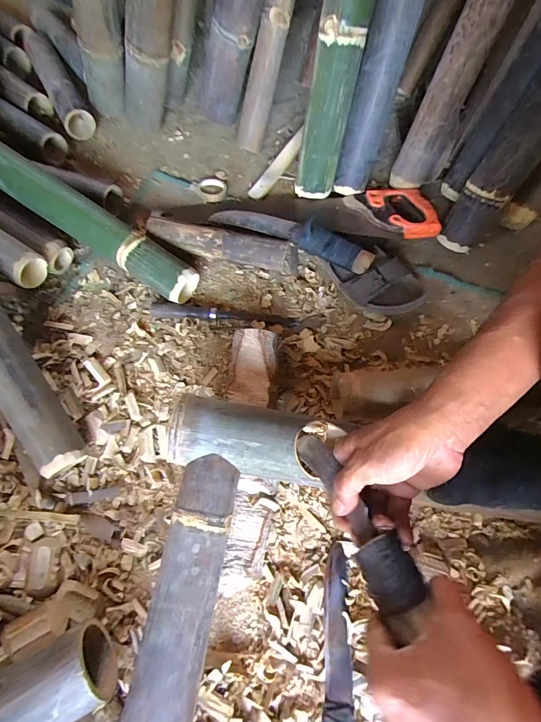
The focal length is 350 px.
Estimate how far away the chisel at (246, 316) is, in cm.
57.7
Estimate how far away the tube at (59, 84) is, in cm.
74.4
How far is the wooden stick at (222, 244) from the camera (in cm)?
60.4
